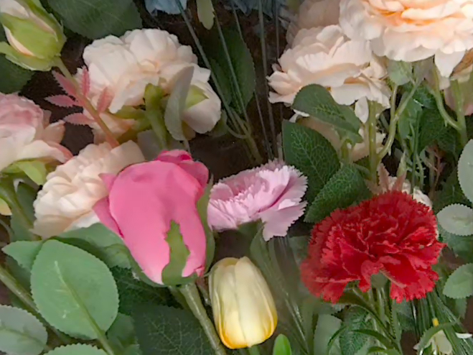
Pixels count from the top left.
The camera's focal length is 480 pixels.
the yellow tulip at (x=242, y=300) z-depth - 24 cm
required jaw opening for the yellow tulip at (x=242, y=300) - 3 cm
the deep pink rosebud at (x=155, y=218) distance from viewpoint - 22 cm
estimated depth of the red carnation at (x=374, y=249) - 23 cm
